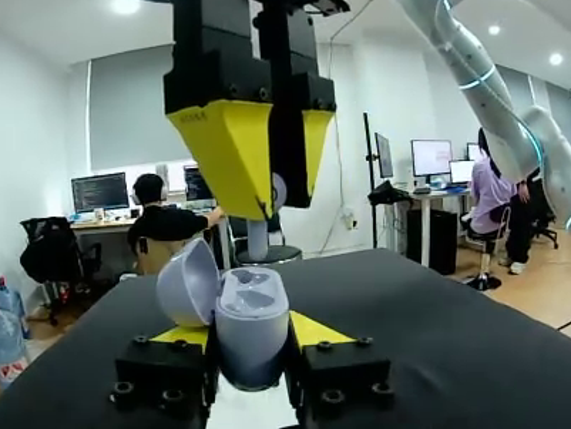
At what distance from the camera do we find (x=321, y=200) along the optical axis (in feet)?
10.061

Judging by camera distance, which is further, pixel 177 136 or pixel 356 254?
pixel 177 136

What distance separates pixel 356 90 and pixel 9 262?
12.153 feet

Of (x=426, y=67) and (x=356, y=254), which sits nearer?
(x=356, y=254)

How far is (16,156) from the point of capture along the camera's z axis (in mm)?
1712

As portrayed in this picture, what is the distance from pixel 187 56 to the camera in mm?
69

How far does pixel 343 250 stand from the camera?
3.156 metres

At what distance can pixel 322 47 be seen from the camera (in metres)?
2.936

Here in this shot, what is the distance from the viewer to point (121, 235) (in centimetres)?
251.6

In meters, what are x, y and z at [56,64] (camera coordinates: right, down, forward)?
(-2.393, -1.588, 2.190)

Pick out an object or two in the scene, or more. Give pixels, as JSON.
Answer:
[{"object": "open case", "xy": [245, 307]}]

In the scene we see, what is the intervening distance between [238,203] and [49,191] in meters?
3.086

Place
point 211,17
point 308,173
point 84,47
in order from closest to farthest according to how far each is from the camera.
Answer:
point 211,17
point 308,173
point 84,47

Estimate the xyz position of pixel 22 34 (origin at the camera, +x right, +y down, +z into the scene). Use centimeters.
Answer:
(-221.9, -154.7, 145.7)

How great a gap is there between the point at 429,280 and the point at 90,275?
7.344 ft

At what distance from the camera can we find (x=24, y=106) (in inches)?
69.88

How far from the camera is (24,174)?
72.55 inches

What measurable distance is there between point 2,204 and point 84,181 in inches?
34.69
